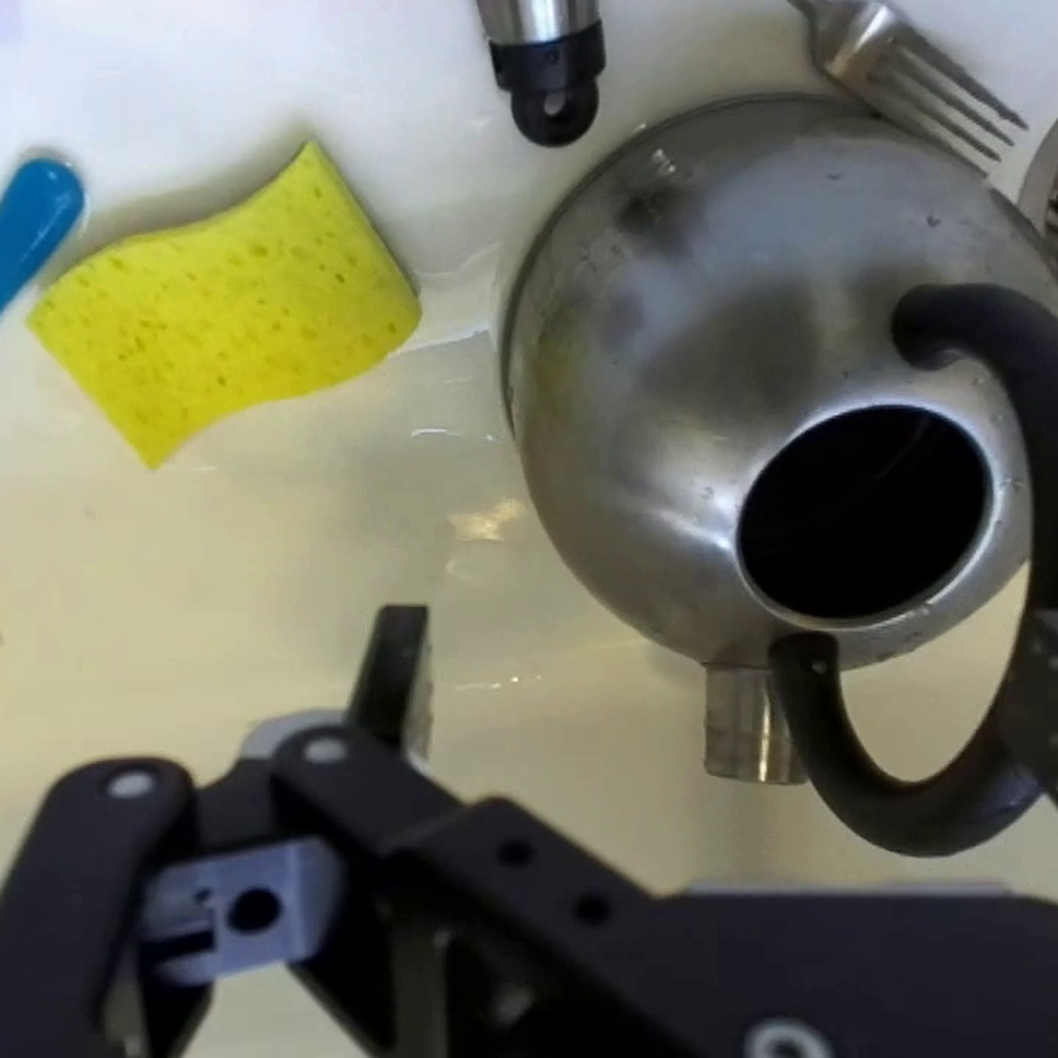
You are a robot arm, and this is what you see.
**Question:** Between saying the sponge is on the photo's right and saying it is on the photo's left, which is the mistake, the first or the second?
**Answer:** The first

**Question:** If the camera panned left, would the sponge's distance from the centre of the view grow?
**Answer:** No

